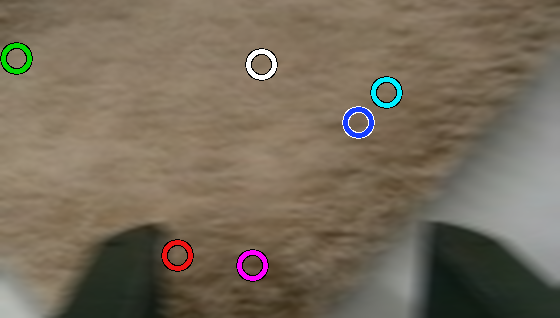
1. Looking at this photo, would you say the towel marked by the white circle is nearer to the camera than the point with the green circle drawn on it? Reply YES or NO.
YES
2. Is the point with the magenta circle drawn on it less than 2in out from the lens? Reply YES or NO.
NO
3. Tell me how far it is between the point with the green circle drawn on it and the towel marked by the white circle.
Around 2.6in.
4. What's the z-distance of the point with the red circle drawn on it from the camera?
Somewhere near 4.2in.
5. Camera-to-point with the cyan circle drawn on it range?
It's roughly 4.8in from the lens.
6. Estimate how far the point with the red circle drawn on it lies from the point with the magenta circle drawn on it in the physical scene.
That's roughly 0.6in.
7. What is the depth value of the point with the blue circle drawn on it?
Somewhere near 4.6in.
